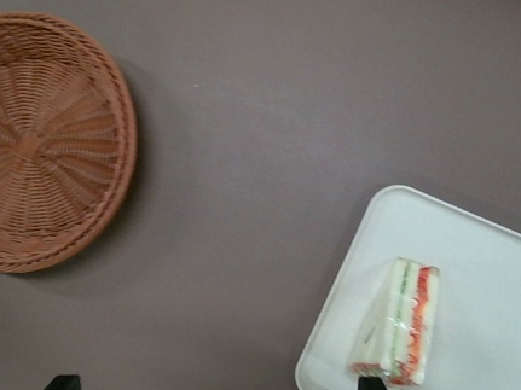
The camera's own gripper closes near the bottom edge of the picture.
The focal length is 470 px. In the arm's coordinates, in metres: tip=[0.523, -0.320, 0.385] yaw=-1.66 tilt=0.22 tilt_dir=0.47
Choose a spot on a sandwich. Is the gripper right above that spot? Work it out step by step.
Sandwich: at (401, 321)
Going straight down, the gripper lands at: (286, 284)
Error right in the image ≈ 0.116 m
Error up in the image ≈ -0.031 m
Image right, in the arm's axes = (cos(yaw), sin(yaw)) = (cos(-1.66), sin(-1.66)) = (-0.089, -0.996)
Image up, in the arm's axes = (-sin(yaw), cos(yaw)) = (0.996, -0.089)
Move = error right · image right + error up · image up = 0.116 · (-0.089, -0.996) + (-0.031) · (0.996, -0.089) = (-0.041, -0.113) m
Goal = tip + move = (0.523, -0.320) + (-0.041, -0.113) = (0.482, -0.433) m
Length of the move = √((-0.041)² + (-0.113)²) = 0.120 m
Lined up (within 0.02 m)? 0.120 ≥ 0.02, so no
